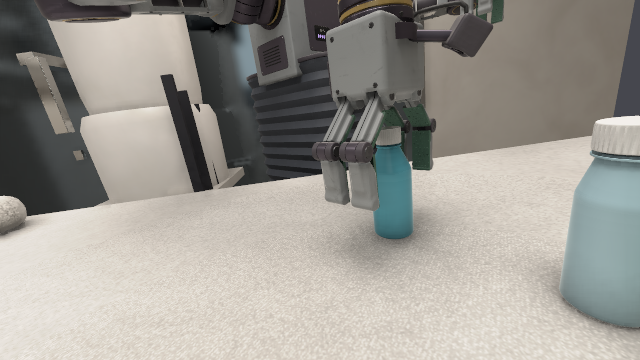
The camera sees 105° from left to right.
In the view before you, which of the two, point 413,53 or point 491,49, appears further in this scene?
point 491,49

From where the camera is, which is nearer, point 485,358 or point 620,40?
point 485,358

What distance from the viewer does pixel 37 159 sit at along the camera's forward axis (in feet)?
5.25

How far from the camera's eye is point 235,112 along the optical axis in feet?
5.17

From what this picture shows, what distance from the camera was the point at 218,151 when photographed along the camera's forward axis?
1202mm

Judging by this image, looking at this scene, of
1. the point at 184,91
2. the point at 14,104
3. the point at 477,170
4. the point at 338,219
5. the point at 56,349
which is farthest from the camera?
the point at 14,104

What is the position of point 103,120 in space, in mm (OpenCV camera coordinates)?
(-803, -221, 921)

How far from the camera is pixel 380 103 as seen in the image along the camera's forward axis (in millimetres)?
202

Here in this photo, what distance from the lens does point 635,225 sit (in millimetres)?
131

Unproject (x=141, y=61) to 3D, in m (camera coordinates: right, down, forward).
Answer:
(-0.670, -0.445, 0.932)

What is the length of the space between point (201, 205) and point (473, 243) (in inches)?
17.69

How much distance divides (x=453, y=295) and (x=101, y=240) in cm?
47.9

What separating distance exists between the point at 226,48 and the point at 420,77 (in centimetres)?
155.8

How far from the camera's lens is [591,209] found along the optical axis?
0.14 m

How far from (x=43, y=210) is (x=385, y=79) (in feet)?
8.09

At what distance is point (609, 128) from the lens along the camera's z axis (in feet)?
0.44

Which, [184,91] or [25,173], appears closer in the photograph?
[184,91]

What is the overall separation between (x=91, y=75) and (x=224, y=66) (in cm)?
71.5

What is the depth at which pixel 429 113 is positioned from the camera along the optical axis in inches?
65.10

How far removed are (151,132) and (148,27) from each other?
1.280ft

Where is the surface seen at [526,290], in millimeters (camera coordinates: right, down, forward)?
(152, 82, 183)

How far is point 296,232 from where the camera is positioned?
0.32 meters

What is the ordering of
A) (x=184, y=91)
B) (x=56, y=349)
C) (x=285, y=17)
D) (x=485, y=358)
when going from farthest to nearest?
(x=184, y=91), (x=285, y=17), (x=56, y=349), (x=485, y=358)
